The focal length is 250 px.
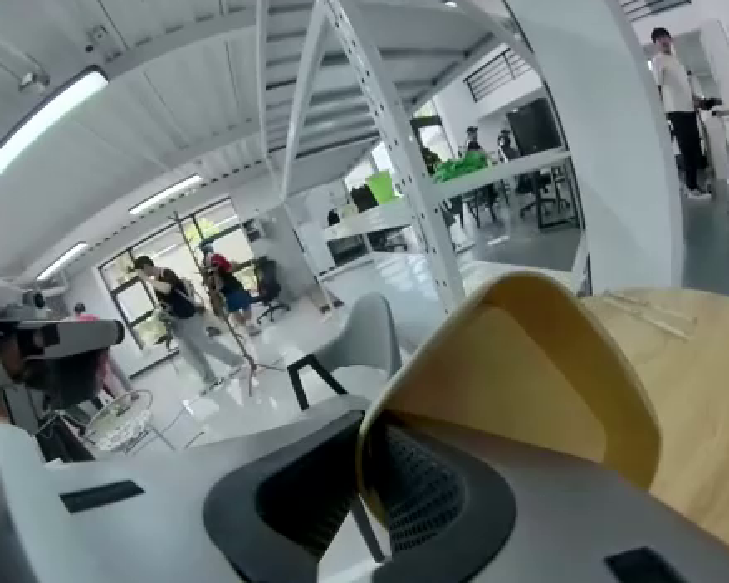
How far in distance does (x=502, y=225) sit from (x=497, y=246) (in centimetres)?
88.7

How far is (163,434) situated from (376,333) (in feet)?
8.628

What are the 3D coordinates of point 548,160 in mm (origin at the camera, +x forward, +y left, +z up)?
(476, -450, 320)

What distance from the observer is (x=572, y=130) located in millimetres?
407

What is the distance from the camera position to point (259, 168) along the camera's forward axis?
4.390m

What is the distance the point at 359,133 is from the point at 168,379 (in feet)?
13.683

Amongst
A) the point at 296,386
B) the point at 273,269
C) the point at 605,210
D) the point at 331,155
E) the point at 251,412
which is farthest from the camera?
the point at 273,269

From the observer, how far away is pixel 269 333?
140.09 inches

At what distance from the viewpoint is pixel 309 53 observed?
16.75 inches

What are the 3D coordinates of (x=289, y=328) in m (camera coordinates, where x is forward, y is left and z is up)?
(3.415, 1.045, -0.513)

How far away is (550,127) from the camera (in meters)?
1.715

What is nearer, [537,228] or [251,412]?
[251,412]

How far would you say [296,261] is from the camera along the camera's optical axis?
4.806m

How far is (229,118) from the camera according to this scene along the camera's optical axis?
8.543ft

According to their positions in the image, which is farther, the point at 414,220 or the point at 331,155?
the point at 331,155

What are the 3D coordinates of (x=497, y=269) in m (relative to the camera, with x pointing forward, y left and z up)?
(0.981, -0.568, 0.090)

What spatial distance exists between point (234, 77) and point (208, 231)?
300.8cm

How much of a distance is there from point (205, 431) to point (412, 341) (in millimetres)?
2100

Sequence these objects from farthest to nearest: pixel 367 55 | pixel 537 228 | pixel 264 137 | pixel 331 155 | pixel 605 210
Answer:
pixel 537 228
pixel 264 137
pixel 331 155
pixel 605 210
pixel 367 55

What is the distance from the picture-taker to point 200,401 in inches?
90.57

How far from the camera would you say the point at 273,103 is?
121.7 cm

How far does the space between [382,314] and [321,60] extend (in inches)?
26.79

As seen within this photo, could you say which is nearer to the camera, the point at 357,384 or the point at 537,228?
the point at 357,384
